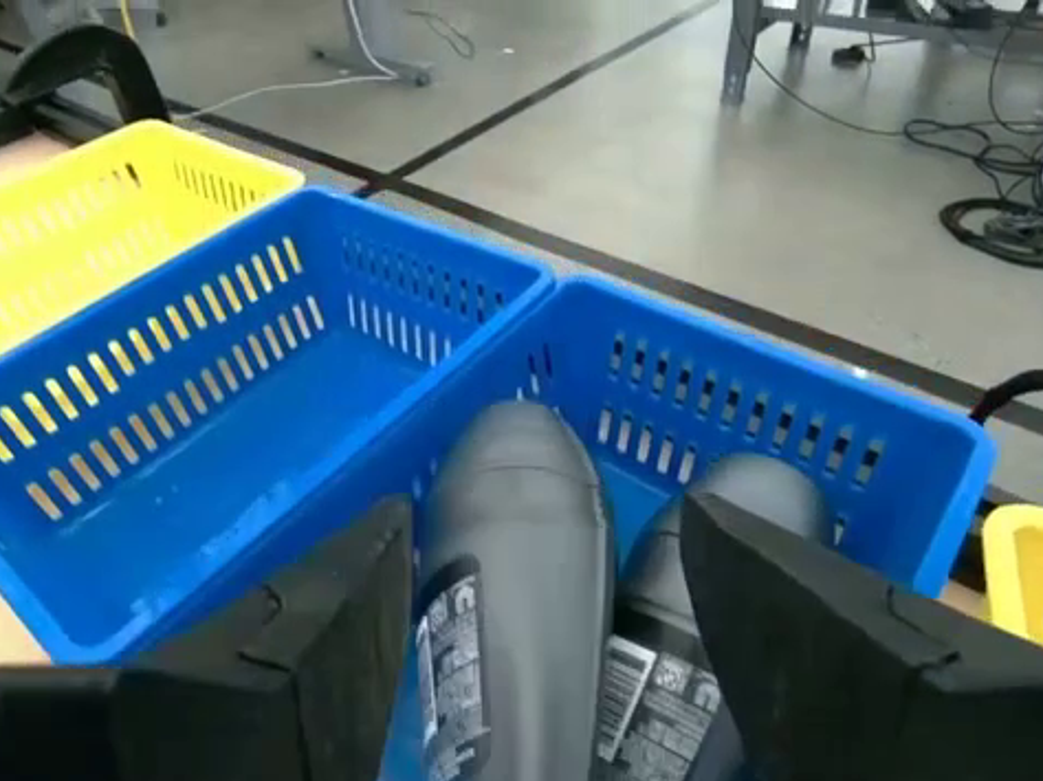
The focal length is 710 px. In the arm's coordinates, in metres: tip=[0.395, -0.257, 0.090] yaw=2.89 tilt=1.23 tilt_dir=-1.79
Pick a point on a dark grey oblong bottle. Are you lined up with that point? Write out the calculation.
Dark grey oblong bottle: at (513, 595)
Where the gripper would land, going straight down: (549, 613)
Offset right in the picture ≈ -0.006 m
Offset up in the picture ≈ 0.004 m
Picture right, in the arm's axes = (cos(yaw), sin(yaw)) = (cos(2.89), sin(2.89)) = (-0.969, 0.249)
Picture up, in the arm's axes = (-sin(yaw), cos(yaw)) = (-0.249, -0.969)
Move = offset right × picture right + offset up × picture up = -0.006 × (-0.969, 0.249) + 0.004 × (-0.249, -0.969) = (0.005, -0.005) m
Goal = tip + move = (0.395, -0.257) + (0.005, -0.005) = (0.400, -0.262) m
Length of the move = √(0.005² + (-0.005)²) = 0.007 m
Lined up (within 0.02 m)? 0.007 < 0.02, so yes
